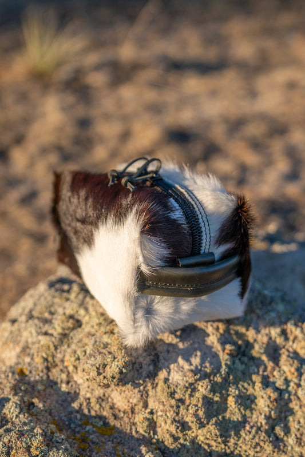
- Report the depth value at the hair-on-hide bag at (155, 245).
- Depth: 45.2 cm.
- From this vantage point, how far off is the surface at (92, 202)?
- That's 52.1 cm.
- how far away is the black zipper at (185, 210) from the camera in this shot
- Roughly 47.9 cm.
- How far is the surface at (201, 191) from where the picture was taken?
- Approximately 50.8 cm.
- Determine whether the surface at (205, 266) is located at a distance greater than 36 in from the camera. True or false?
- false
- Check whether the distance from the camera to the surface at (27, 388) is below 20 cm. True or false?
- false
